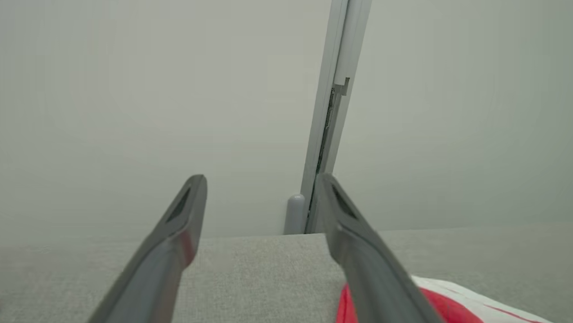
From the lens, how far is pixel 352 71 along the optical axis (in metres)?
0.545

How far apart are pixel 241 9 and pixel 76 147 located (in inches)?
15.59

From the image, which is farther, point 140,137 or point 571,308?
point 140,137

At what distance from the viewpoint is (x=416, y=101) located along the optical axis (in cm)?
59.7

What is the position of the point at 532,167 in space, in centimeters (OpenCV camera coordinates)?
(64.7, 1.6, 74.3)

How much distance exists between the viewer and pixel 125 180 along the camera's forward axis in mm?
536

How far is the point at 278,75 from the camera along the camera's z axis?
0.517 meters

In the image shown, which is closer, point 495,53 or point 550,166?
point 495,53

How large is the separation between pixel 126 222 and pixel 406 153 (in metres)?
0.645

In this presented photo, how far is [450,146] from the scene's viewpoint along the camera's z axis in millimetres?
662

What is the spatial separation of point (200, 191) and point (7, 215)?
690mm

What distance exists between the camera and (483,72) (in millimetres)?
599

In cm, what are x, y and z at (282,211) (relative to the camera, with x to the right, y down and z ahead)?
(-0.9, 11.8, 65.1)

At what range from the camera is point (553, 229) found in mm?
407

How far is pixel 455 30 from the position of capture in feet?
1.799

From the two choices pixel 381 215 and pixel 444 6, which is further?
pixel 381 215

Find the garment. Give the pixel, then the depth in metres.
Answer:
(476, 319), 0.189 metres

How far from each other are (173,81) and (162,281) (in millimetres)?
481
